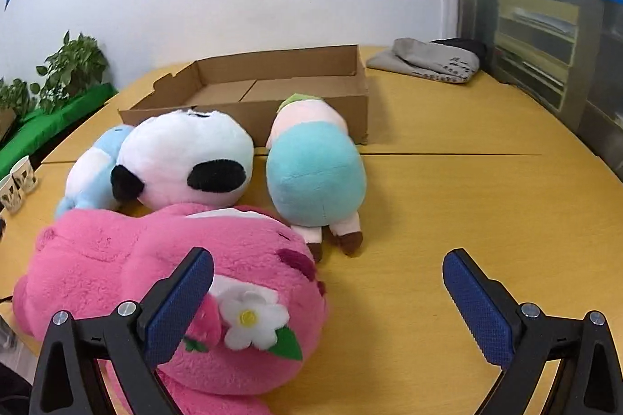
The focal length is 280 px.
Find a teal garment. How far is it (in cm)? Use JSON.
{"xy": [315, 172], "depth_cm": 23.5}
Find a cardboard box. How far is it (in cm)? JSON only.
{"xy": [245, 86], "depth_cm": 65.6}
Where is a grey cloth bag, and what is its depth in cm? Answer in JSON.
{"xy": [436, 62], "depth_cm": 69.7}
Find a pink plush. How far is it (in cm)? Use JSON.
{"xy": [97, 259], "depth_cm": 13.9}
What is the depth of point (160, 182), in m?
0.231
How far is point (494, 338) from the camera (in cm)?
6.0
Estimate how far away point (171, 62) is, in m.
1.054
